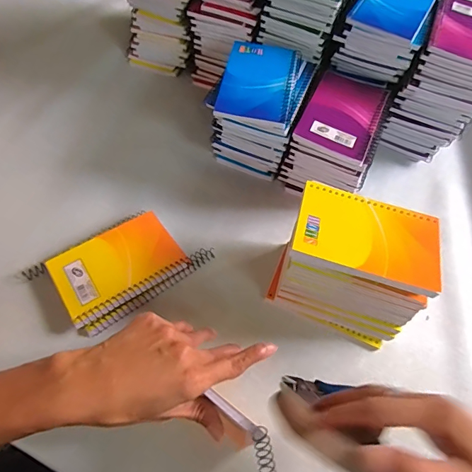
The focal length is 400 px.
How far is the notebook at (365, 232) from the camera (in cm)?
36.8
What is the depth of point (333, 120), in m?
0.463
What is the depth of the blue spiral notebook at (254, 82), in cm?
47.2
